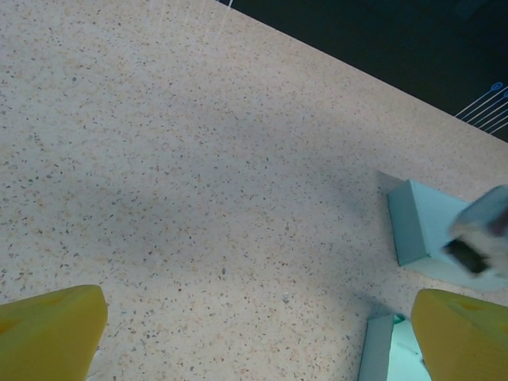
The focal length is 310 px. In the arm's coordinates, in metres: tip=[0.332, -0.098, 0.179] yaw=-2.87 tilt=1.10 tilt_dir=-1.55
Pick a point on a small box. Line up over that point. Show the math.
Small box: pixel (424, 212)
Spot straight below the gripper: (155, 349)
Gap right in the picture ≈ 0.278 m
Gap up in the picture ≈ 0.156 m
Picture right, in the arm's axes = (cos(yaw), sin(yaw)) = (cos(-2.87), sin(-2.87)) = (-0.963, -0.268)
Picture up, in the arm's axes = (-sin(yaw), cos(yaw)) = (0.268, -0.963)
Move = gap right × picture right + gap up × picture up = 0.278 × (-0.963, -0.268) + 0.156 × (0.268, -0.963) = (-0.226, -0.225) m
Goal = tip + move = (0.332, -0.098) + (-0.226, -0.225) = (0.106, -0.323) m
Length of the move = √((-0.226)² + (-0.225)²) = 0.319 m
Lined up before the move (within 0.02 m)? 0.319 ≥ 0.02, so no
